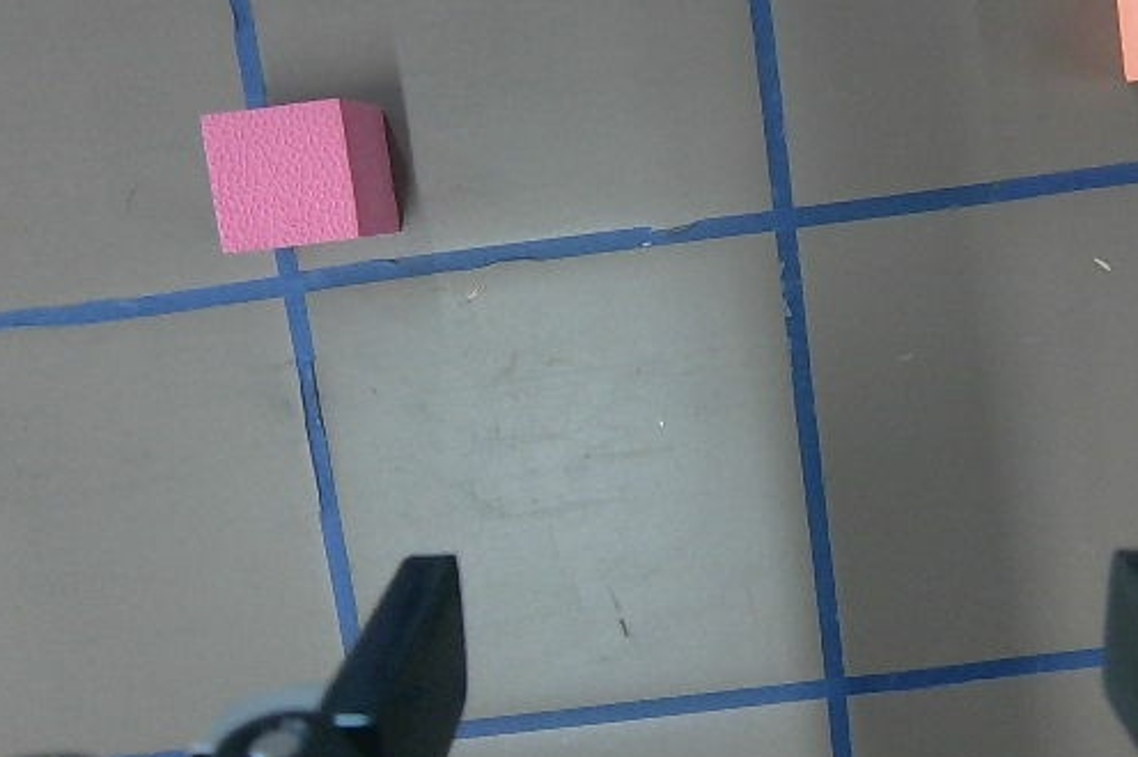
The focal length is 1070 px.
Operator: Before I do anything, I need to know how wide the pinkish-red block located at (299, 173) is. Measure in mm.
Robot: 76 millimeters
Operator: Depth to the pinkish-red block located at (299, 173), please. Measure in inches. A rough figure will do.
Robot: 18 inches
